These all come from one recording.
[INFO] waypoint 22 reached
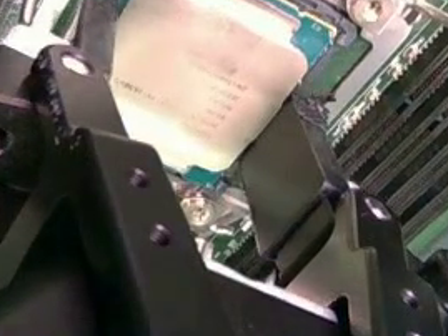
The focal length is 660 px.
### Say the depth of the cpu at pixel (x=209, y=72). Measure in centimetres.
14.5 cm.

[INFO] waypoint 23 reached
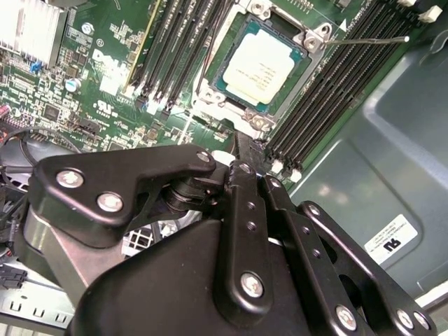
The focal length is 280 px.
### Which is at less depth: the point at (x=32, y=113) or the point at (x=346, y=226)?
The point at (x=346, y=226).

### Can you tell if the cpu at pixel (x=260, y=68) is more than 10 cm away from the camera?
Yes.

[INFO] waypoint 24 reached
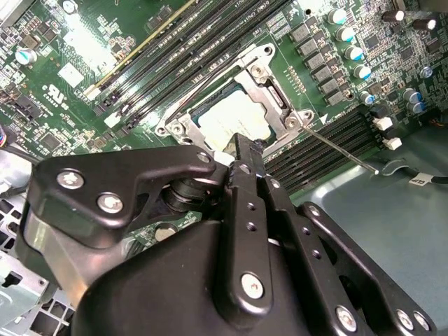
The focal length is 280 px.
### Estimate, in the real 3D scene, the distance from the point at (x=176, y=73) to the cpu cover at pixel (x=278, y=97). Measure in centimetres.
7.2 cm.

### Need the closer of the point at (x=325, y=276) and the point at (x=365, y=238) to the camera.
The point at (x=325, y=276).

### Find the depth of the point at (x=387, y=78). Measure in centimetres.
19.2 cm.

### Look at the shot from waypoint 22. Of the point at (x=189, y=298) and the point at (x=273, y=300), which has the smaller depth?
The point at (x=189, y=298).

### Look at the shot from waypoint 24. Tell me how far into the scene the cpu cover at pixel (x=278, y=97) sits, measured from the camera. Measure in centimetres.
19.4 cm.

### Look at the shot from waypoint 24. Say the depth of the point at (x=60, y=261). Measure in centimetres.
6.6 cm.

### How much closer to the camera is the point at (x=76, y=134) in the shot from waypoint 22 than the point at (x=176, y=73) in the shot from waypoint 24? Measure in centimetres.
9.4 cm.

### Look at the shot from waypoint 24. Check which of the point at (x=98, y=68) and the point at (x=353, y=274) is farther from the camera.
The point at (x=98, y=68).

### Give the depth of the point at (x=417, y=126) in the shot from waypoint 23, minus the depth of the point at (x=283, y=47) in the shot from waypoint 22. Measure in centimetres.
3.4 cm.

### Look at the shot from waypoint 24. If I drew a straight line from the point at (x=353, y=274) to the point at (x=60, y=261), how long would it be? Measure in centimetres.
9.1 cm.

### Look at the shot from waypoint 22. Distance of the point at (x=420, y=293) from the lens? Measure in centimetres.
10.3 cm.

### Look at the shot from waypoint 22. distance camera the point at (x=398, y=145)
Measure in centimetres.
17.3 cm.

